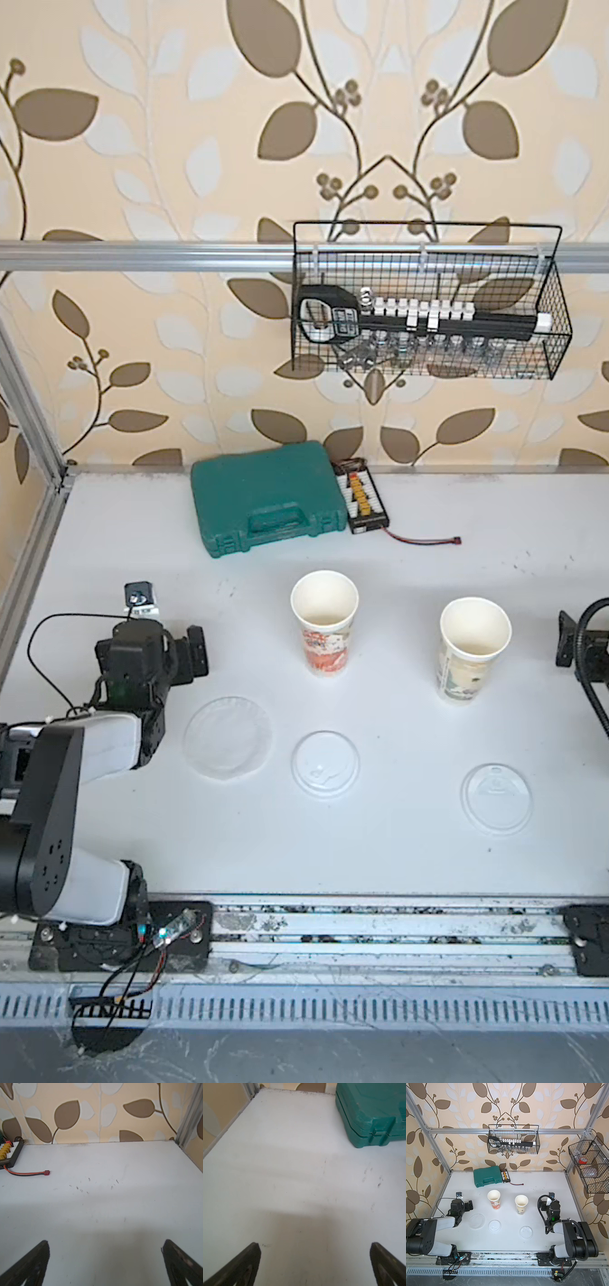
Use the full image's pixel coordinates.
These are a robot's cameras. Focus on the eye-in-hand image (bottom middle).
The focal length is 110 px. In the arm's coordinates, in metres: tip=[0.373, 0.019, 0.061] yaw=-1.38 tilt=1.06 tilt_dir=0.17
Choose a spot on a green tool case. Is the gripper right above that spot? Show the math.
Green tool case: at (399, 1114)
Spot straight below the gripper: (314, 1253)
Offset right in the picture ≈ 0.131 m
Offset up in the picture ≈ 0.171 m
Picture right, in the arm's axes = (cos(yaw), sin(yaw)) = (cos(-1.38), sin(-1.38)) = (0.190, -0.982)
Picture up, in the arm's axes = (-sin(yaw), cos(yaw)) = (0.982, 0.190)
Move = offset right * picture right + offset up * picture up = 0.131 * (0.190, -0.982) + 0.171 * (0.982, 0.190) = (0.193, -0.096) m
New position = tip + move = (0.373, 0.019) + (0.193, -0.096) = (0.566, -0.077) m
Distance to move = sqrt(0.193^2 + (-0.096)^2) = 0.216 m
Lined up (within 0.02 m)? 0.216 >= 0.02, so no
